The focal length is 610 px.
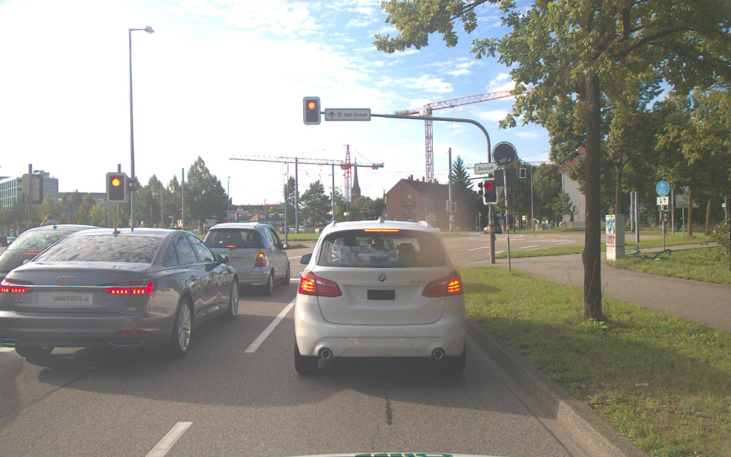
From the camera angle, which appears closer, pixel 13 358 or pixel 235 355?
pixel 13 358

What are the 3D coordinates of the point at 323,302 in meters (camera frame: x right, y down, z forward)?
(-0.46, 0.70, 5.85)

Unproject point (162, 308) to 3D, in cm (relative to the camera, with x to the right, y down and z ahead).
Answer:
(-226, 86, 664)

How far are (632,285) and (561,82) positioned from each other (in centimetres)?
526

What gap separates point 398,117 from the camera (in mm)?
23671

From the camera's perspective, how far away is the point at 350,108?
77.7 ft

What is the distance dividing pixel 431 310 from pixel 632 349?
2.30m

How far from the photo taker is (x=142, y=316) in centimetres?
635

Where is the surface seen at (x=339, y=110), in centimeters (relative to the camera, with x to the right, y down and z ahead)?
(-122, -415, 2342)

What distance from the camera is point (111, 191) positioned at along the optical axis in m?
20.8

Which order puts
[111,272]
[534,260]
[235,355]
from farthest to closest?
[534,260] > [235,355] > [111,272]

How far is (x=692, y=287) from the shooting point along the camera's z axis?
12274mm

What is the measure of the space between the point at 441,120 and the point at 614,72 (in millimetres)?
14562

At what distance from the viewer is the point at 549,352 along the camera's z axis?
6492 millimetres

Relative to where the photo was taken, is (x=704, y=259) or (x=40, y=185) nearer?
(x=704, y=259)

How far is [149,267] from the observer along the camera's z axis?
6360 mm

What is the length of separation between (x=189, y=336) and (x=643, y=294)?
8384 millimetres

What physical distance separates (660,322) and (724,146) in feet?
18.0

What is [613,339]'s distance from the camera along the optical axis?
7.19 metres

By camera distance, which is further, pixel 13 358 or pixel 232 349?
pixel 232 349

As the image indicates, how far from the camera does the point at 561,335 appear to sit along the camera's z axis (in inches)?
294

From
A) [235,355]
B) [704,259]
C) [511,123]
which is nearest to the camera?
[235,355]

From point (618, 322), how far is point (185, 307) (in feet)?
18.1
